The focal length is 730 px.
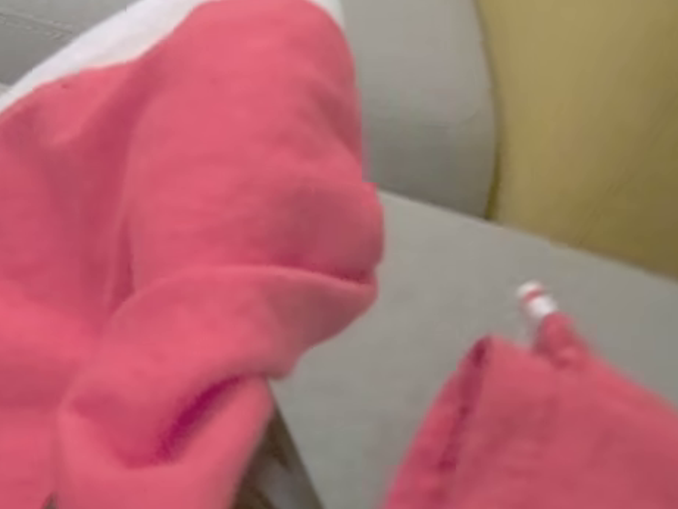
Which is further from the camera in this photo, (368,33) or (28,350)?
(368,33)

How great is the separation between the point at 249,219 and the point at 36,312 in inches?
1.96

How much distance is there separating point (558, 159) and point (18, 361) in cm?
46.0

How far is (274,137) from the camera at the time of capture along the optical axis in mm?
94

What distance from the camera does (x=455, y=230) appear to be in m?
0.35

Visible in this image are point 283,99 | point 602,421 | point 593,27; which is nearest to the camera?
point 283,99

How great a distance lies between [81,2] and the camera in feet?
1.58

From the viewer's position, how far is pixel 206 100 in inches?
3.81

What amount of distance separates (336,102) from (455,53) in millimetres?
529

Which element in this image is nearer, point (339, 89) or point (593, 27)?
point (339, 89)

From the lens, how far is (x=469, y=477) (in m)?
0.18

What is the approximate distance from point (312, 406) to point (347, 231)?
0.14m

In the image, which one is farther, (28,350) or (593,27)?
(593,27)

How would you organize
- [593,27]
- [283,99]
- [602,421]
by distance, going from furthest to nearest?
[593,27] → [602,421] → [283,99]

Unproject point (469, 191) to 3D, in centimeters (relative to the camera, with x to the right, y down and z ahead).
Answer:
(9.0, -4.4, 55.4)

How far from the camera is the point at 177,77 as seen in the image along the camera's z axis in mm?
101

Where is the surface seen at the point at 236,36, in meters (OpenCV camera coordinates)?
(-0.014, -0.030, 0.102)

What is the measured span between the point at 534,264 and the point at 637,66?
0.18m

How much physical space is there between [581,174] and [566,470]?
348mm

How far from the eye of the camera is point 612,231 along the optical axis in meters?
0.49

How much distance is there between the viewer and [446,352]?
10.54 inches

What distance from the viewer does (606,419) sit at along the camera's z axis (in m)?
0.19

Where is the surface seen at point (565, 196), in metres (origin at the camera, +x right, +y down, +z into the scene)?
(0.141, -0.036, 0.512)
